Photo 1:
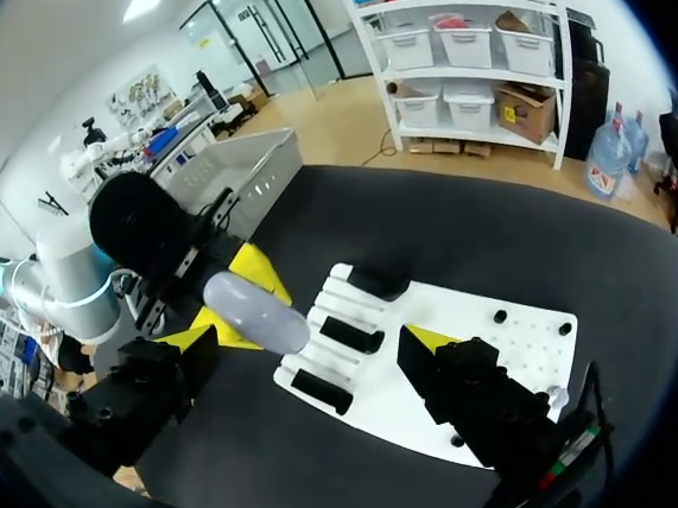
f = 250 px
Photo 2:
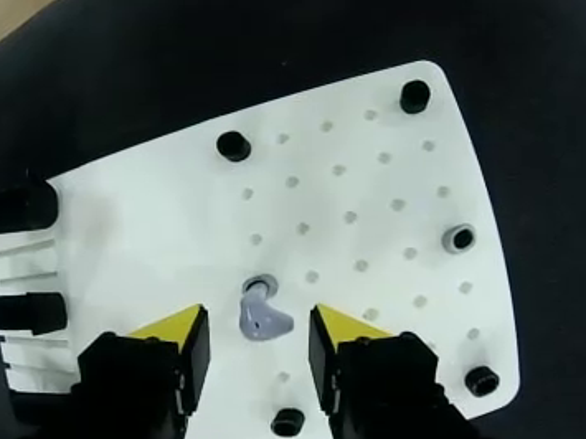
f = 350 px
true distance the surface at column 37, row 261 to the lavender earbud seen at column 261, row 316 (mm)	153
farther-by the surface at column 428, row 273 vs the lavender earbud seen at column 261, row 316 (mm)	20
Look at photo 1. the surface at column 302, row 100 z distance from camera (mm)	2894
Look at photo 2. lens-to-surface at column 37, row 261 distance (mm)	167
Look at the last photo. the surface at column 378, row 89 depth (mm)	141
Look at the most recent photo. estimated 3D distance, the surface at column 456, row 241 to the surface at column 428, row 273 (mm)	17
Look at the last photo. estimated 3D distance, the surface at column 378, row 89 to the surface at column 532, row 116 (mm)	78
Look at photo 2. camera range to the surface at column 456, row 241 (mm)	123
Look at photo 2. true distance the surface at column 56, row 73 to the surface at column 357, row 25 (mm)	209
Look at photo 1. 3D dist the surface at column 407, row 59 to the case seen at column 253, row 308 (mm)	1468
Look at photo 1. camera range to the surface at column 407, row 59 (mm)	1020
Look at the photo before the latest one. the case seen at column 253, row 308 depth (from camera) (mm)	104
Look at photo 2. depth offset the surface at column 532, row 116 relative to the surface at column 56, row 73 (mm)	-63
